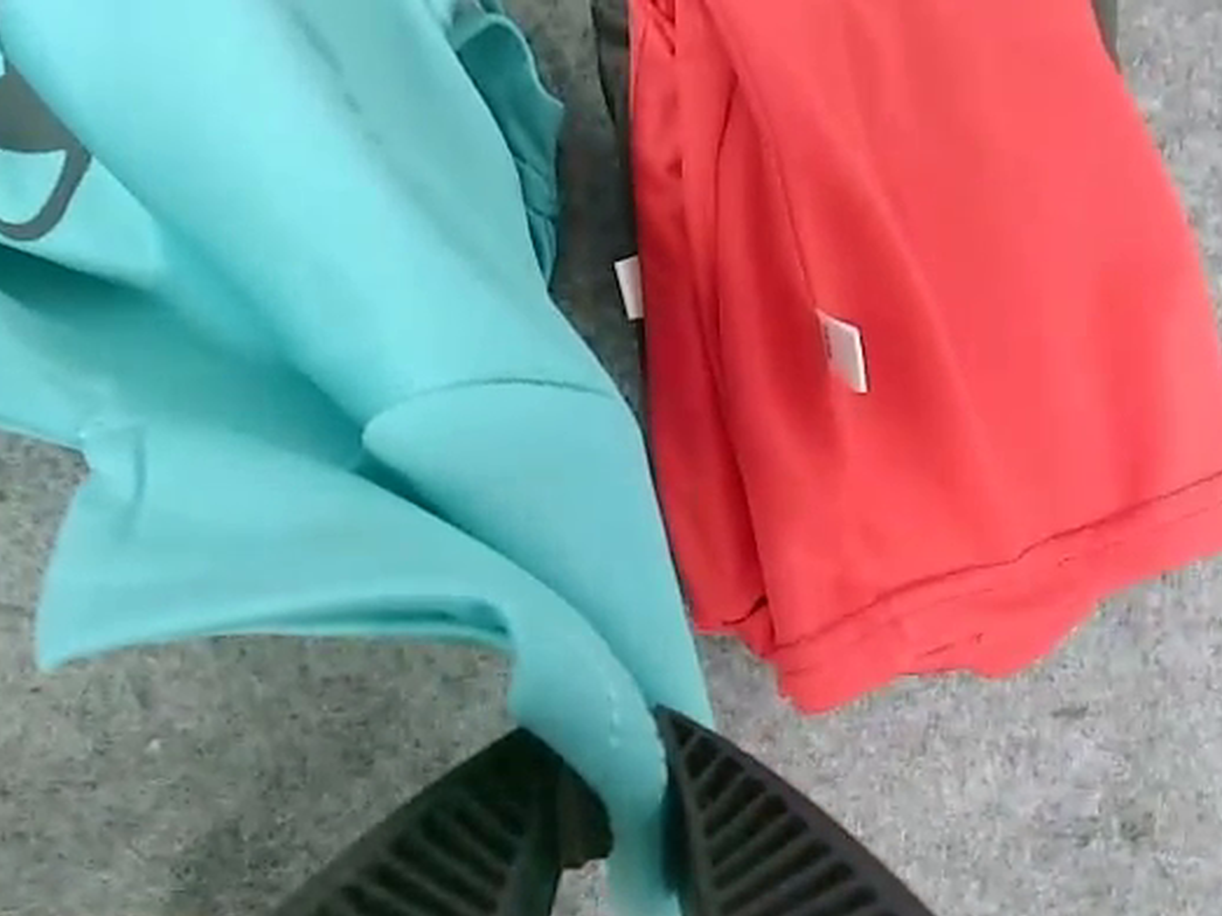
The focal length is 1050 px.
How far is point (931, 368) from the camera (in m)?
0.25
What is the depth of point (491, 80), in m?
0.25
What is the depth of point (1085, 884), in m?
0.33
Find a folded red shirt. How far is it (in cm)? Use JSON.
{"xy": [910, 349], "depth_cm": 24.4}
